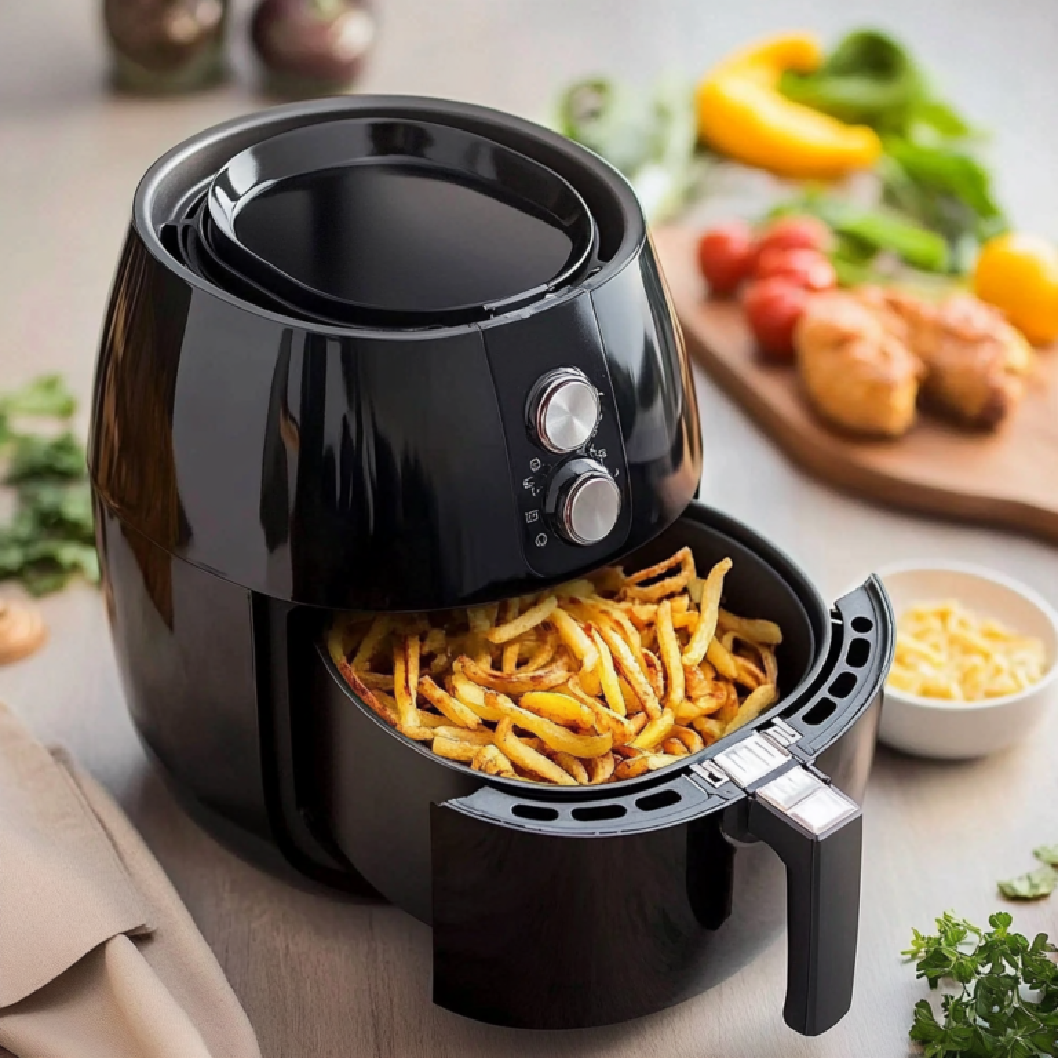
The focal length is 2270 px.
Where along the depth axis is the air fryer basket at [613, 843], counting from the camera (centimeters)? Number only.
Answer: 84.4
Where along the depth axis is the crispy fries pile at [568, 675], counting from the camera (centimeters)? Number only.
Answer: 93.0
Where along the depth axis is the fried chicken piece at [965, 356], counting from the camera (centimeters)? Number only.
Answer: 132.4
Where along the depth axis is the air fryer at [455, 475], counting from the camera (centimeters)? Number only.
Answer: 87.8
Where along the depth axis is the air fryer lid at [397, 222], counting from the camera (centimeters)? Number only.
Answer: 93.4
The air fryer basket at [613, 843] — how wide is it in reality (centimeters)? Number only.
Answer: 22.2
